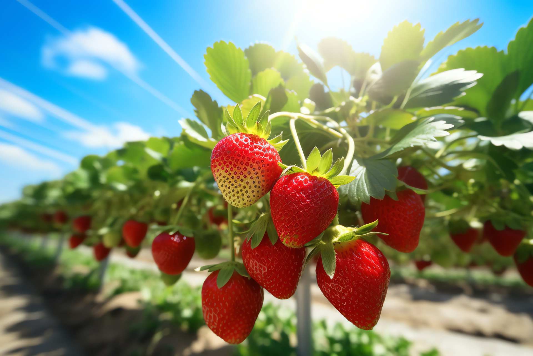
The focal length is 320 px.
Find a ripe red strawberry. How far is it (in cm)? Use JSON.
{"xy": [356, 282], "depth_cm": 14.9}
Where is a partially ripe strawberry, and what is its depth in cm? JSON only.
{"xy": [246, 157], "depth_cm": 14.3}
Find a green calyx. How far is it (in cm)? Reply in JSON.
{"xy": [337, 242], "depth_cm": 15.5}
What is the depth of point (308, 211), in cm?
13.3
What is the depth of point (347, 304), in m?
0.151
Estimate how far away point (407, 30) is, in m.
0.212
